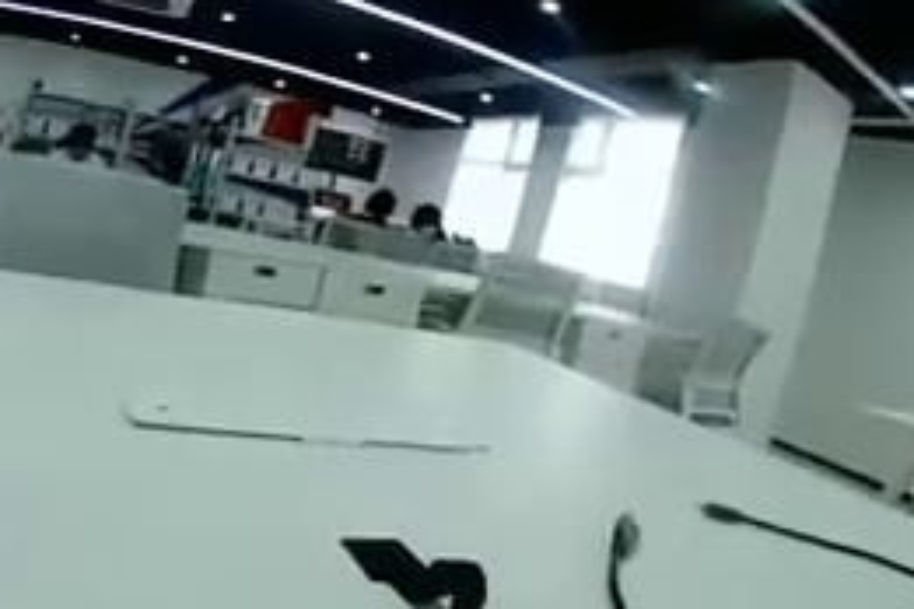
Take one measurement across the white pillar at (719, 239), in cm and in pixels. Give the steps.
Real span: about 103.8 cm
Opposite edges: (666, 228), (817, 262)
Span in the image = sqrt((817 - 666)^2 + (262 - 228)^2) = 155 px
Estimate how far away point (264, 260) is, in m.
2.401
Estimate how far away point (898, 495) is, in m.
2.137
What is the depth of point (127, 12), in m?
5.223
